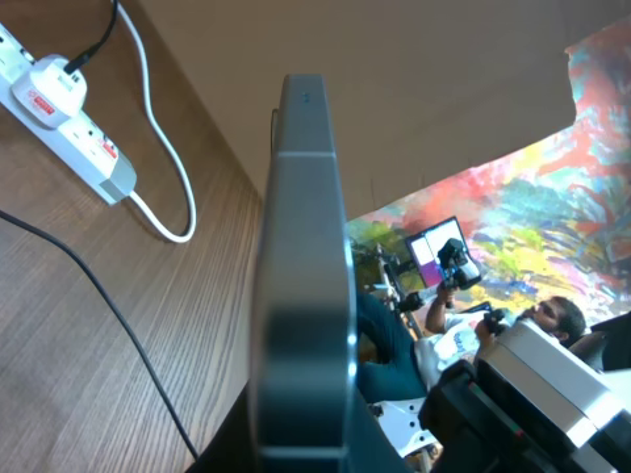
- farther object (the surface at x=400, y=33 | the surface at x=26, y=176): surface at x=400, y=33
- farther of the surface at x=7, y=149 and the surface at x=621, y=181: surface at x=621, y=181
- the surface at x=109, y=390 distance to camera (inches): 14.6
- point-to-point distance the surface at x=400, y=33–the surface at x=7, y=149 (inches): 25.6
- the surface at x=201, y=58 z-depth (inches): 30.7
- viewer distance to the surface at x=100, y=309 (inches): 15.6
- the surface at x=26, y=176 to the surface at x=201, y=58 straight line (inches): 19.5
